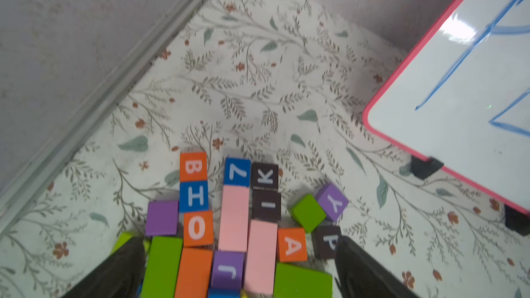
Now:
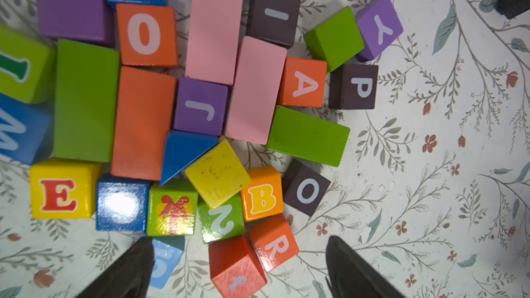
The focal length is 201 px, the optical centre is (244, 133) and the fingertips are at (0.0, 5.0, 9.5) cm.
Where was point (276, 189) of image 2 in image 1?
out of view
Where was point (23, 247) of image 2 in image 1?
out of view
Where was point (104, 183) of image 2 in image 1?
out of view
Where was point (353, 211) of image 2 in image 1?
out of view
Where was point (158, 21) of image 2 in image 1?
[204, 219]
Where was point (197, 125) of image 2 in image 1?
[225, 283]
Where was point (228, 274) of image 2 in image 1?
out of view
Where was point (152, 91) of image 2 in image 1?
[199, 262]
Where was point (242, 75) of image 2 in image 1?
[252, 245]
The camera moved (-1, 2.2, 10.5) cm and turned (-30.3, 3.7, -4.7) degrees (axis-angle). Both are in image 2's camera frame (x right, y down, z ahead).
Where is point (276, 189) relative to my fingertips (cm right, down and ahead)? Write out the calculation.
Same point in image 1: out of view, so can't triangulate
Estimated depth ≈ 13.8 cm
Right of the camera ≈ 2.2 cm
Down from the camera ≈ 3.6 cm
Offset = (right, down, depth) - fingertips = (2.2, 3.6, 13.8) - (0.0, 5.0, 9.5) = (2.2, -1.4, 4.3) cm
Is that point where the fingertips would close? no
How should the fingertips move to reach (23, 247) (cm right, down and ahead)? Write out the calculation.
Same point in image 1: out of view, so can't triangulate
Estimated depth ≈ 12.7 cm
Right of the camera ≈ -14.0 cm
Down from the camera ≈ 6.8 cm
Offset = (right, down, depth) - fingertips = (-14.0, 6.8, 12.7) - (0.0, 5.0, 9.5) = (-14.0, 1.8, 3.2) cm
Is that point where the fingertips would close? no
